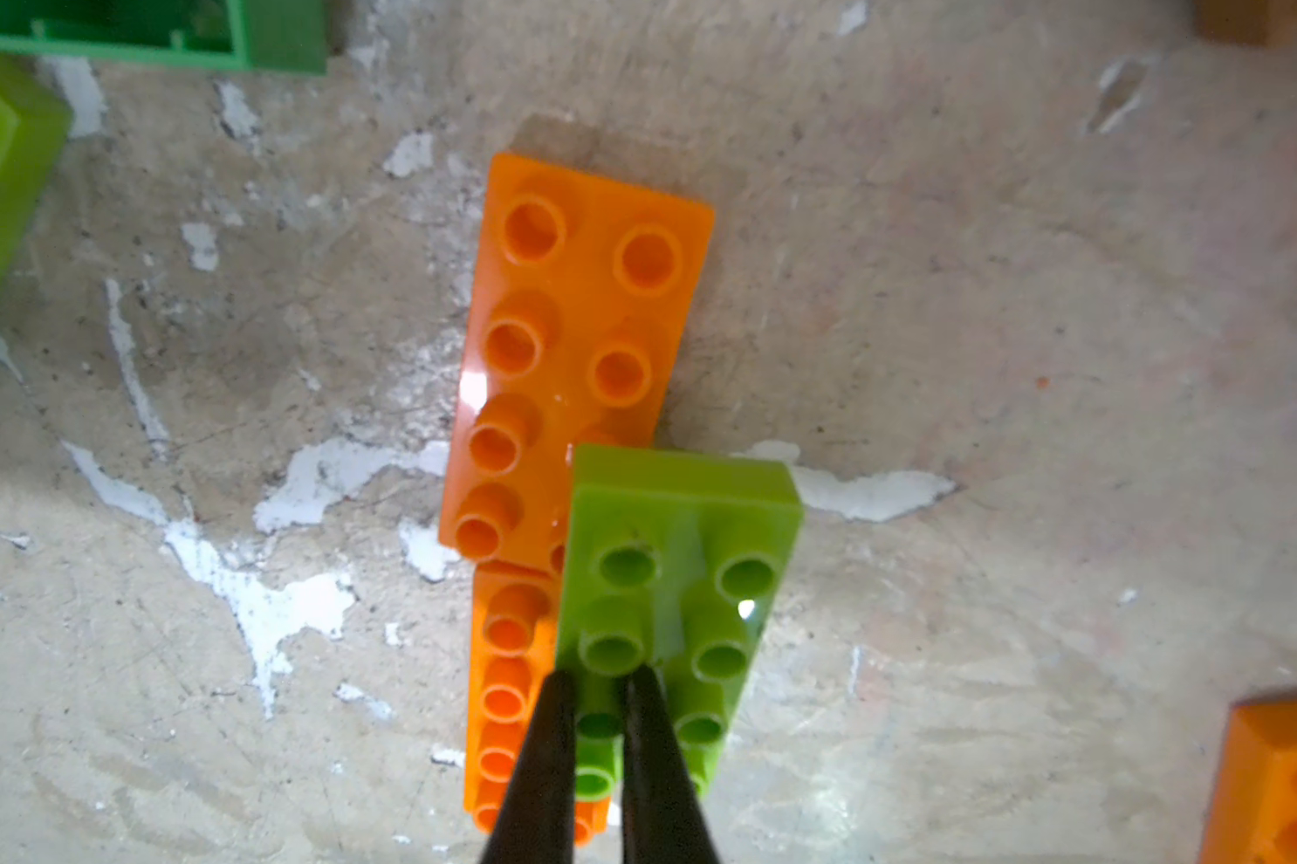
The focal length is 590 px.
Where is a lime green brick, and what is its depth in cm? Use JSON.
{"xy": [683, 525], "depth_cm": 8.1}
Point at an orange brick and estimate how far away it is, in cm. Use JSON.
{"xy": [590, 249], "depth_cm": 8.3}
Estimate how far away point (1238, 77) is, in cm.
7.9
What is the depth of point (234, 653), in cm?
13.1
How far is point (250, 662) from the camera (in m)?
0.132
